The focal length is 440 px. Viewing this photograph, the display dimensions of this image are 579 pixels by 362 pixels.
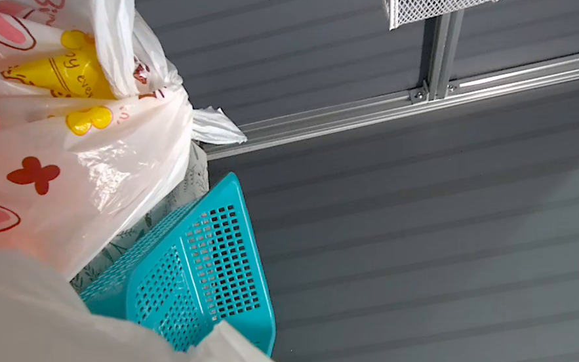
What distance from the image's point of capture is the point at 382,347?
28.41 inches

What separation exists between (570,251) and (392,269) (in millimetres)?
292

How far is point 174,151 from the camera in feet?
1.110

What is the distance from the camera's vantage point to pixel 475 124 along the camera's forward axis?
0.792 meters

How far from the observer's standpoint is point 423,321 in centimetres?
71.8

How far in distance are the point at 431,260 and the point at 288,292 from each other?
255 mm

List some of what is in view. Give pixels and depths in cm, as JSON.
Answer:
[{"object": "knot", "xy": [174, 82], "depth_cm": 34.2}]

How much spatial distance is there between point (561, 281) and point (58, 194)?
2.376 ft

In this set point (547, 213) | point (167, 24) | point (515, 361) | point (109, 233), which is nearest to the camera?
point (109, 233)

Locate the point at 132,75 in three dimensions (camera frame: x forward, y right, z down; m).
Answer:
(0.302, -0.102, -0.065)

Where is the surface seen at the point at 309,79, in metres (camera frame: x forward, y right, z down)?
(0.745, 0.037, -0.158)

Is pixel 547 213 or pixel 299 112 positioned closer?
pixel 547 213

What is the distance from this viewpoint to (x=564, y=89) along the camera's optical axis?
0.772m

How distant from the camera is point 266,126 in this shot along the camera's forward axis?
86.2 centimetres

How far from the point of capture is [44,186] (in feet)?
0.920

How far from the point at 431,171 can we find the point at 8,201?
0.666 m

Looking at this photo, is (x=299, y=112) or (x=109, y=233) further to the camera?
(x=299, y=112)

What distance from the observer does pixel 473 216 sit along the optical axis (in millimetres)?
747
